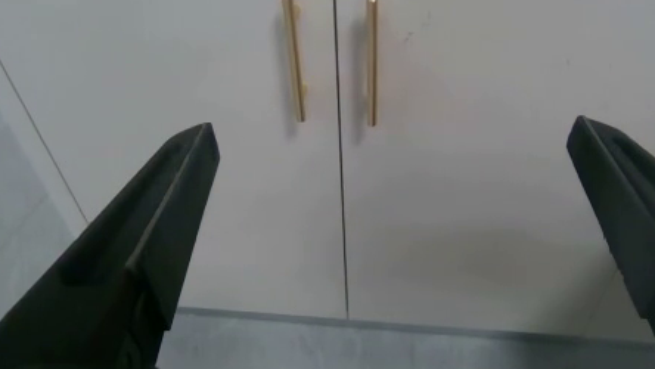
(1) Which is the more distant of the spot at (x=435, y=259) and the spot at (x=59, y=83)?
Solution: spot at (x=435, y=259)
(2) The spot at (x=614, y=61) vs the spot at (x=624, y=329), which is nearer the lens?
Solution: spot at (x=614, y=61)
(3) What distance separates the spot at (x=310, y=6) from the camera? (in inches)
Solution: 18.0
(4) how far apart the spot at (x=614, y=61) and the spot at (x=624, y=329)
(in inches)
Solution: 20.3
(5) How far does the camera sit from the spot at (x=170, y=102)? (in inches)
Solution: 22.3
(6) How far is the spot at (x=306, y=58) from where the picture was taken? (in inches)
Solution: 19.7
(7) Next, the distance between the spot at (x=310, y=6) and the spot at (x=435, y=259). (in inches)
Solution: 16.3
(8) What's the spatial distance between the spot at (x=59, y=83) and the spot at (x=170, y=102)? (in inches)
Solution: 5.3
